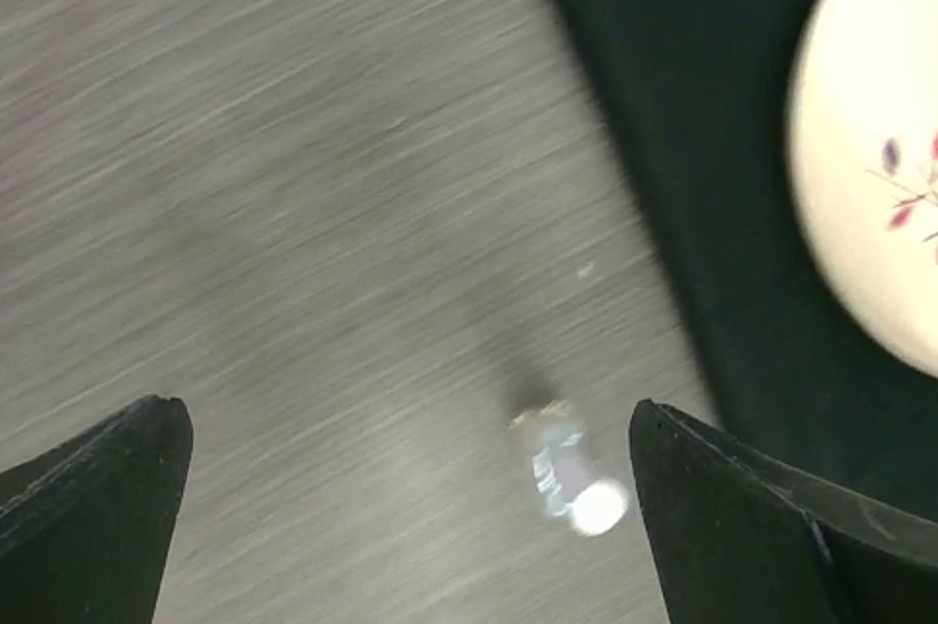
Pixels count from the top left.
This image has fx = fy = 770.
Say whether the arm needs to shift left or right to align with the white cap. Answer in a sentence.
From the hand's current position, the white cap is to the right.
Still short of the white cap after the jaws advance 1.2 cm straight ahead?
Yes.
